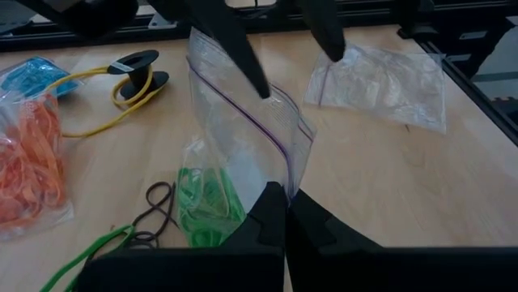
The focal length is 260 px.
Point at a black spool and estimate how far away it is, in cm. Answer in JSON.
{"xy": [132, 65], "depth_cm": 32.5}
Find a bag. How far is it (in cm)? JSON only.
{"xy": [382, 82], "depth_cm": 34.0}
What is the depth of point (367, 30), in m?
0.443
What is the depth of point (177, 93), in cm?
34.9
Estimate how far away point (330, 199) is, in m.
0.231
